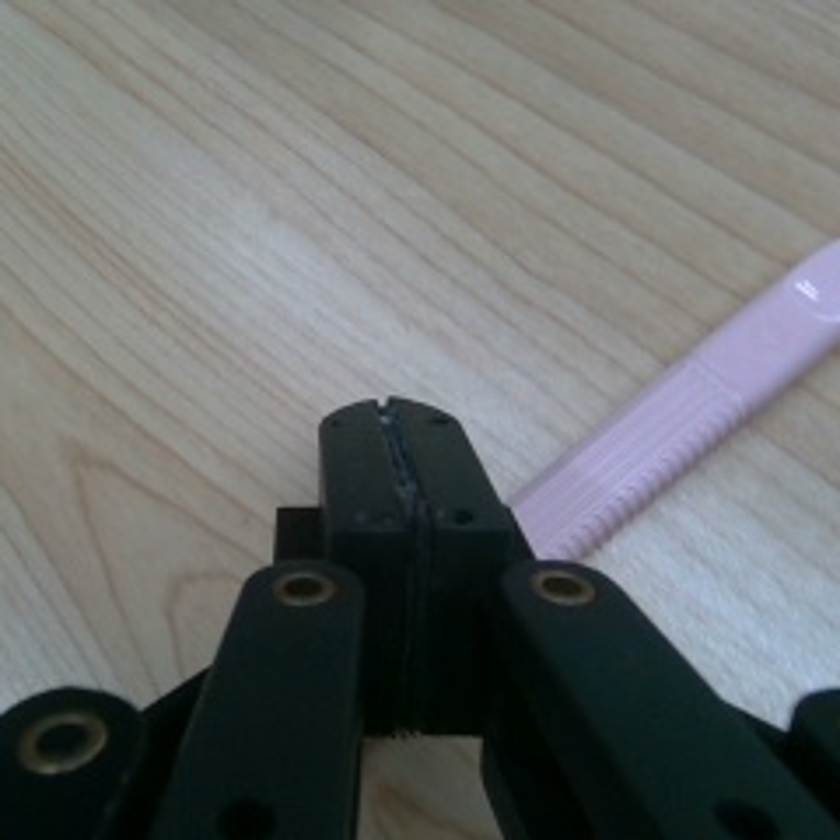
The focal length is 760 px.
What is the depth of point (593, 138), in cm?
13.4
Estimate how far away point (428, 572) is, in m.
0.076
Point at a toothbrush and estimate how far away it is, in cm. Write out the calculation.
Location: (782, 341)
Edges: (780, 282), (831, 344)
Span in pixels = sqrt((831 - 780)**2 + (344 - 282)**2) = 80 px
Real span ~ 1.2 cm
Distance = focal length * real span / span in pixels = 760 * 1.2 / 80 = 11.4 cm
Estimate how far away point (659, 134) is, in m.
0.132
